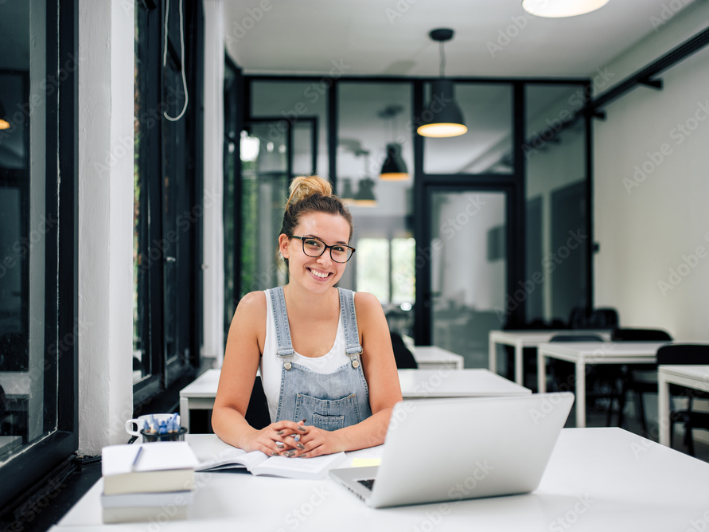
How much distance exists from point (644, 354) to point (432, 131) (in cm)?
246

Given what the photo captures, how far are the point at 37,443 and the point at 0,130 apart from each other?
2.24 ft

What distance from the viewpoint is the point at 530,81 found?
6282 millimetres

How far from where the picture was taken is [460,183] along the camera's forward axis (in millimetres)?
6201

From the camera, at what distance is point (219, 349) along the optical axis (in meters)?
4.00

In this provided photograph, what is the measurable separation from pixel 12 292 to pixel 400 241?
504 cm

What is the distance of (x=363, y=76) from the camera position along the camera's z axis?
20.1 feet

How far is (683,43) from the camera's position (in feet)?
15.3

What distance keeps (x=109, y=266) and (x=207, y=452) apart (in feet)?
1.70

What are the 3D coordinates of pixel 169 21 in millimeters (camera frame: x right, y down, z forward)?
(-892, -1177, 2885)

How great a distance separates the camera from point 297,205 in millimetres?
1757

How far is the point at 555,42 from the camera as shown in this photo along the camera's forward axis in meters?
5.37

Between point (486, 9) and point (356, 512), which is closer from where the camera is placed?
point (356, 512)

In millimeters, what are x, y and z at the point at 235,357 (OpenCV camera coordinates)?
(-319, 247, 1615)

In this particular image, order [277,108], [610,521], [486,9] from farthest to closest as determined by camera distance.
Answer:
[277,108] > [486,9] > [610,521]

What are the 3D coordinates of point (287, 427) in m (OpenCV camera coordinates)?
(-0.15, 0.35, 1.30)

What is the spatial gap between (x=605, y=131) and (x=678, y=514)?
577 centimetres

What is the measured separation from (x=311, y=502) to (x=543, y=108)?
6.02 m

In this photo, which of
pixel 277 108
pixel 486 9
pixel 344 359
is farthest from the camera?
pixel 277 108

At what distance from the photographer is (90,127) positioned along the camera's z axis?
4.93 feet

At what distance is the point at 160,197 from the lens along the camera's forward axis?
270 cm

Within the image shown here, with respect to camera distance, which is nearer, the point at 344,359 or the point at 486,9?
the point at 344,359

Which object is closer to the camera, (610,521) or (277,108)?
(610,521)
